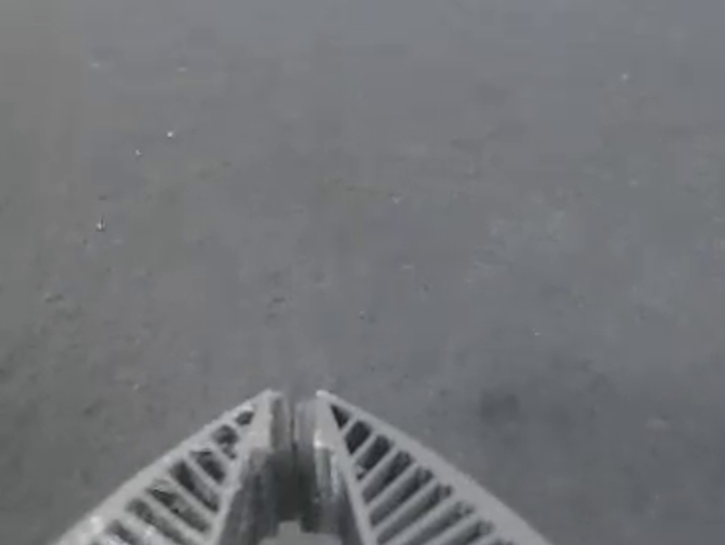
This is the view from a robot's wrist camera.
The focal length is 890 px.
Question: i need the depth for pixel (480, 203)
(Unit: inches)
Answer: Approximately 9.5 in.

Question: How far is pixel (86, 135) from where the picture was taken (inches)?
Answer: It's roughly 11.6 in from the lens.

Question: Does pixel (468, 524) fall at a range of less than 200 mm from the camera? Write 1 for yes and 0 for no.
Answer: 1

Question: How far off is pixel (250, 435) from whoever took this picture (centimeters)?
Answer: The camera is 12.7 cm from pixel (250, 435).

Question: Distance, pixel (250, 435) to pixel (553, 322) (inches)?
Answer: I get 4.3 in.

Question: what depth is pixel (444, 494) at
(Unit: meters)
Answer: It's about 0.111 m away.

